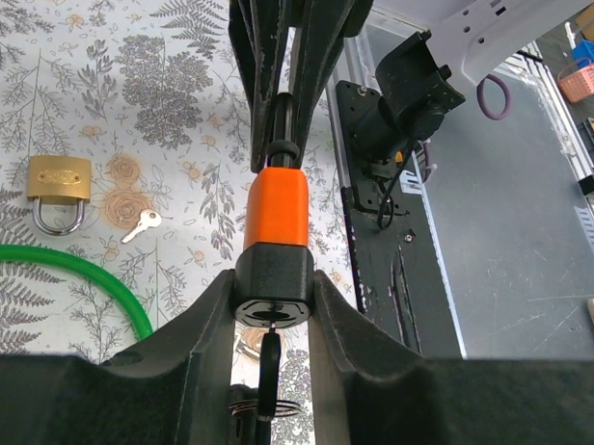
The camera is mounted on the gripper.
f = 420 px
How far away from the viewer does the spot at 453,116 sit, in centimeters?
I'd estimate 67 centimeters.
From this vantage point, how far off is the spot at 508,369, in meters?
0.03 meters or so.
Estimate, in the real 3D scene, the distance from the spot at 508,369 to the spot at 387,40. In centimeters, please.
About 73 centimeters apart.
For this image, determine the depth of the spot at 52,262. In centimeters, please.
32 centimeters, roughly.
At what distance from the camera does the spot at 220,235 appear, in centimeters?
About 40 centimeters from the camera.
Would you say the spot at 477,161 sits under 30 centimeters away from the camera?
No.
